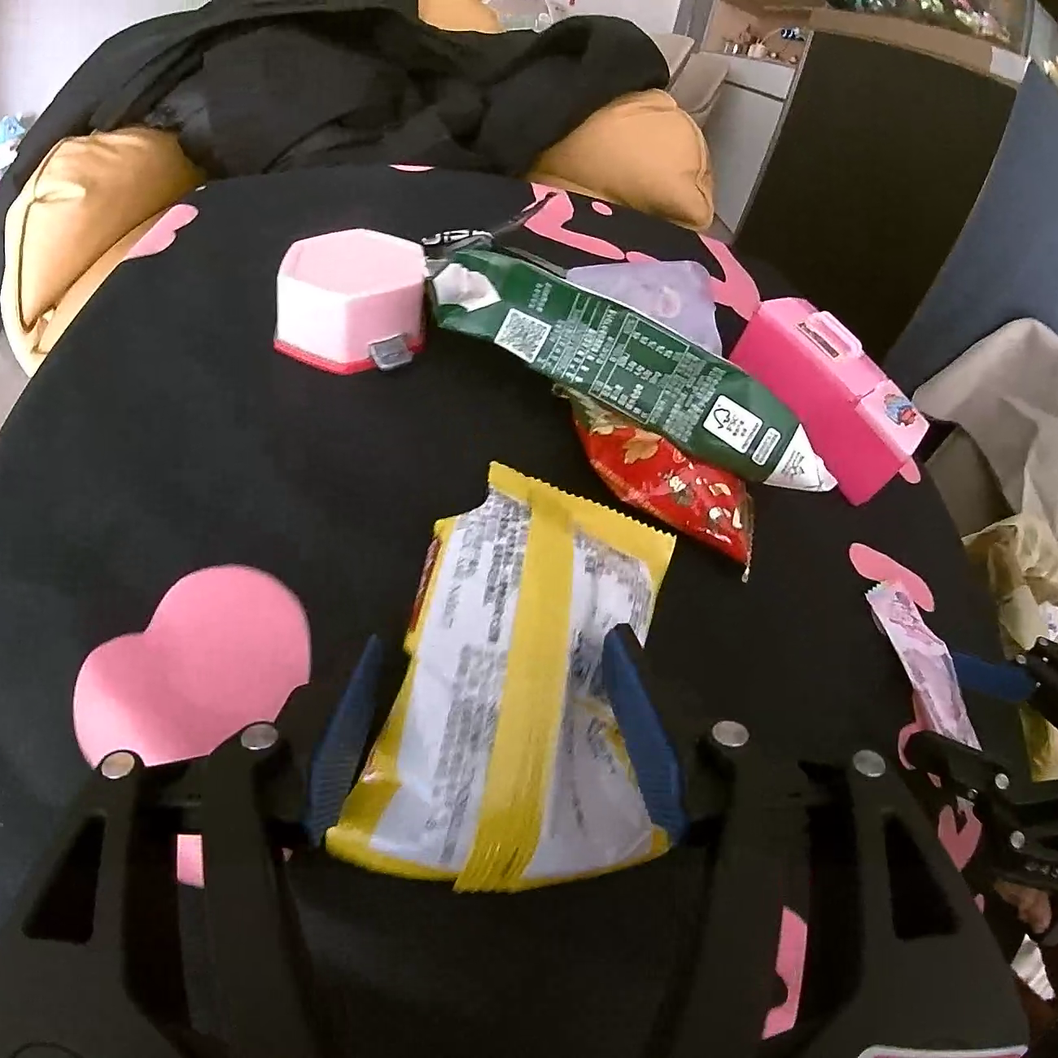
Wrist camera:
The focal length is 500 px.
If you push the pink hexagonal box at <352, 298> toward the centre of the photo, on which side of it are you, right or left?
left
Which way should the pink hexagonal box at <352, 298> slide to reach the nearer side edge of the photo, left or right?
left
